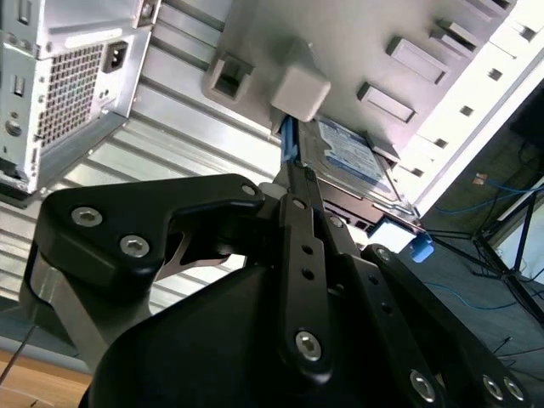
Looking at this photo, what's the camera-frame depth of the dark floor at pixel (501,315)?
~1669 mm.
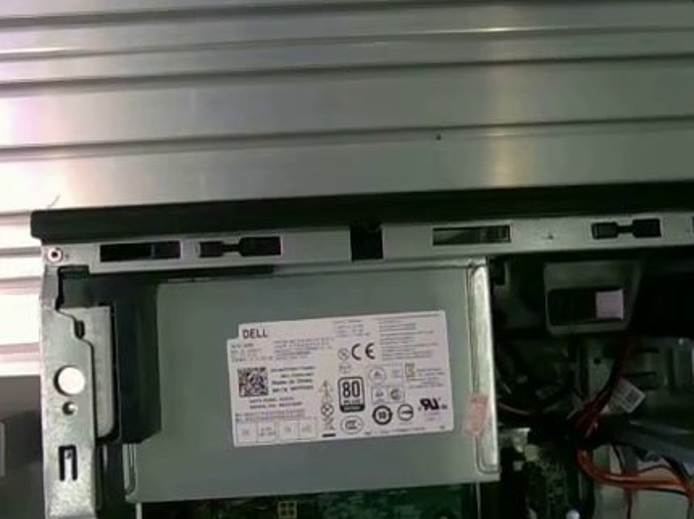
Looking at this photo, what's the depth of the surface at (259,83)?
~391 mm.
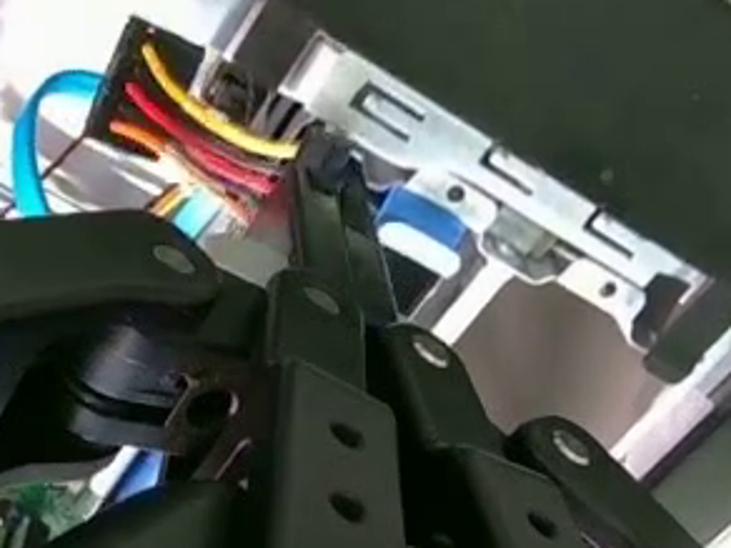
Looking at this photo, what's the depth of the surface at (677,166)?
~166 mm.
